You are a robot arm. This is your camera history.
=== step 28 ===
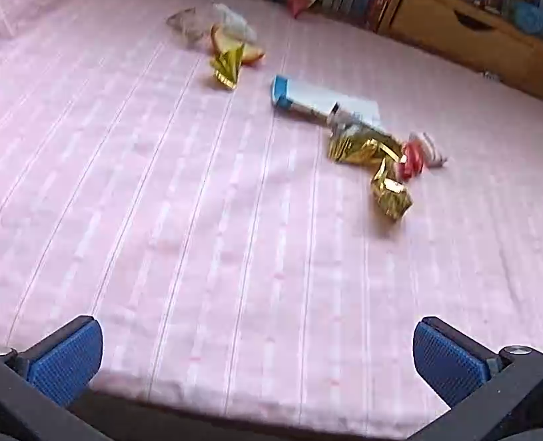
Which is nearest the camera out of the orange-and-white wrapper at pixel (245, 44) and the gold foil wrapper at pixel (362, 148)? The gold foil wrapper, it seems.
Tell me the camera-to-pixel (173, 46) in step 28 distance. Around 49.9 centimetres.
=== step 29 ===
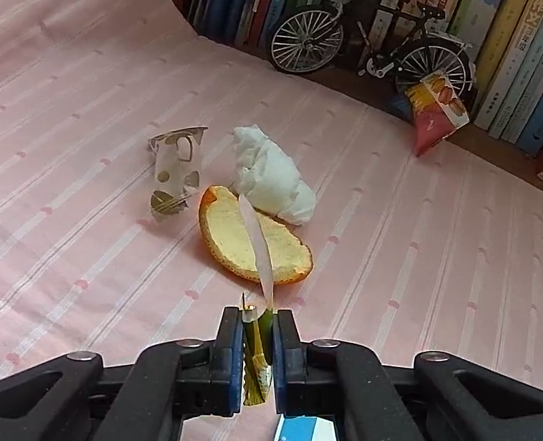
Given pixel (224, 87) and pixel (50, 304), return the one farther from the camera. Farther: pixel (224, 87)
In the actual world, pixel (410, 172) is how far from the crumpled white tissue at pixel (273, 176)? I'd say 12.3 centimetres.
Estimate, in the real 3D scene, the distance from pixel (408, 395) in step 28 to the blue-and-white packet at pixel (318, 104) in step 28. About 29.9 centimetres.
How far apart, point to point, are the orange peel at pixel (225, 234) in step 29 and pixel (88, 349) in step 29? Straight line: 8.5 centimetres.
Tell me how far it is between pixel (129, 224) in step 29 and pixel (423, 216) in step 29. Estimated: 17.9 centimetres.
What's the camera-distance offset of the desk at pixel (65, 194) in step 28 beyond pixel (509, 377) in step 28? The gap is 24.8 centimetres.
